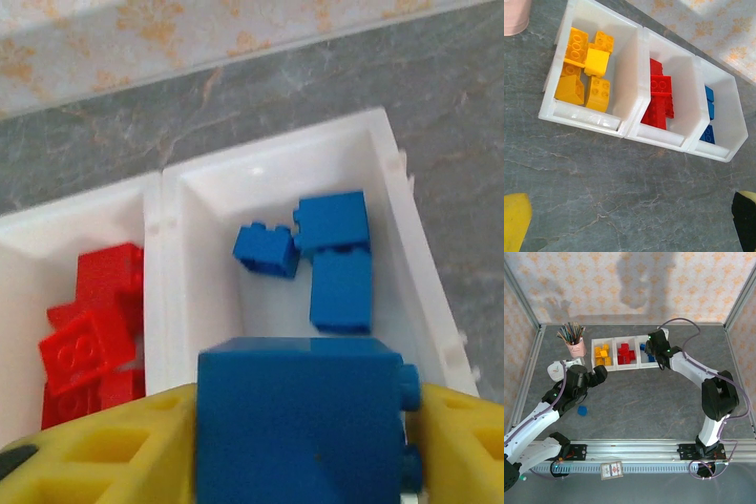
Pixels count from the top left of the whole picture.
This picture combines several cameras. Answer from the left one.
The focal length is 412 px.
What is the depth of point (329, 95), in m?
0.315
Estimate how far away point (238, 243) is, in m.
0.243
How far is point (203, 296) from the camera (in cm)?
20.7
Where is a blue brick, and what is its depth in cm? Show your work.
Location: (299, 409)
Opposite edges: (196, 420), (403, 420)
Size in the image = 403 - 196 = 207 px
Real size ~ 3.7 cm
Depth = focal length * real size / size in the image = 412 * 3.7 / 207 = 7.4 cm
